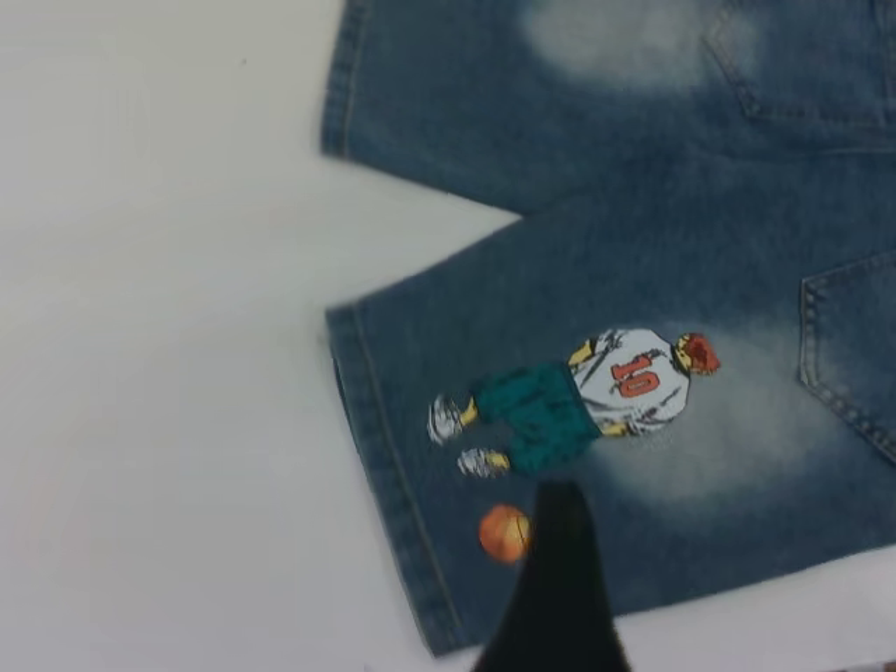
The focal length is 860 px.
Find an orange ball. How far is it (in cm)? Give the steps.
Location: (501, 528)
Edges: (488, 552), (524, 515)
Size in the image = sqrt((524 - 488)^2 + (552 - 515)^2) = 52 px
Actual size: about 2.5 cm
Depth = focal length * actual size / size in the image = 860 * 2.5 / 52 = 41.3 cm
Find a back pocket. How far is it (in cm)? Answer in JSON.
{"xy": [847, 353], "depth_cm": 44.9}
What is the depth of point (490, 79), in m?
0.504
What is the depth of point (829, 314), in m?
0.456
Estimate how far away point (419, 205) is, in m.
0.494
